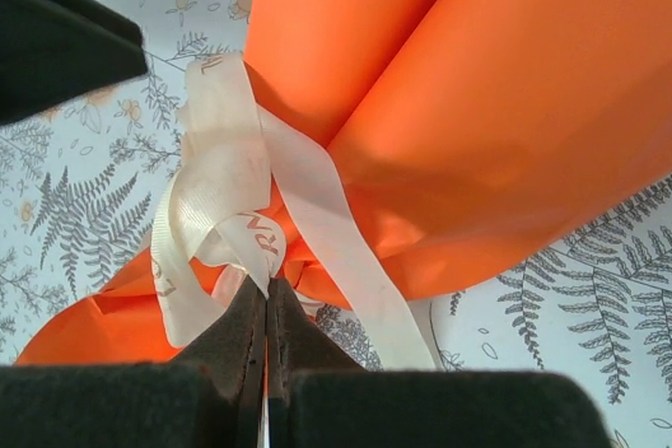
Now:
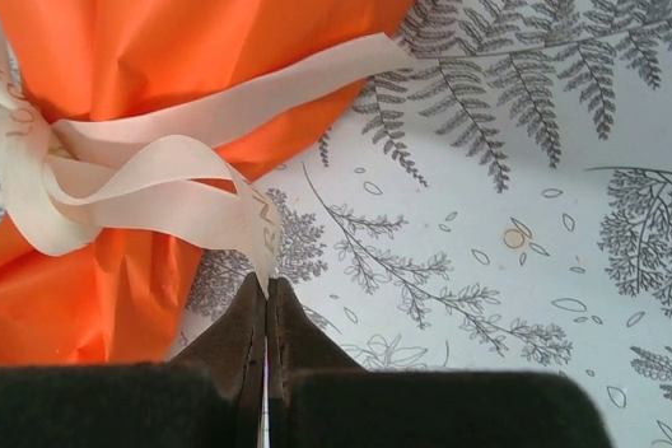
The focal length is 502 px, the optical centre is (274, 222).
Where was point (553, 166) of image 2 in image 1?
[670, 400]
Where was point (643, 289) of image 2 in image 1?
out of view
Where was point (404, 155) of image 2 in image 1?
[530, 335]
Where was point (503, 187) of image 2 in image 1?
[616, 400]
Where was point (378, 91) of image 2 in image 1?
[527, 271]
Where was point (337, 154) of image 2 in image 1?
[467, 308]
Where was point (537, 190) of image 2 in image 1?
[648, 415]
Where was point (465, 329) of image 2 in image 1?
out of view
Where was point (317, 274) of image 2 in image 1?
hidden
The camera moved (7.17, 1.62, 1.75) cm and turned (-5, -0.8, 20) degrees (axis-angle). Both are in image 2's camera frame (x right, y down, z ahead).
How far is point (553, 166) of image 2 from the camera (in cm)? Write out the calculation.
In image 1: (670, 400)
Lens distortion: small
Corrected for the turn = (670, 400) rotated by (5, 0.8, -20) degrees = (705, 210)
Parallax in x = 705 - 553 = 152 px
Pixels from centre = 705 - 274 = 431 px
Depth = (focal length * move right - pixels from centre * move ahead) / parallax = (502 * 7.17 - 431 * 1.75) / 152 = (3599.34 - 754.25) / 152 = 2845.09 / 152 = 18.7 cm
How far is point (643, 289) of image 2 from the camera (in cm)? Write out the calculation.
In image 1: out of view, so can't triangulate
Estimated depth ~ 17.8 cm
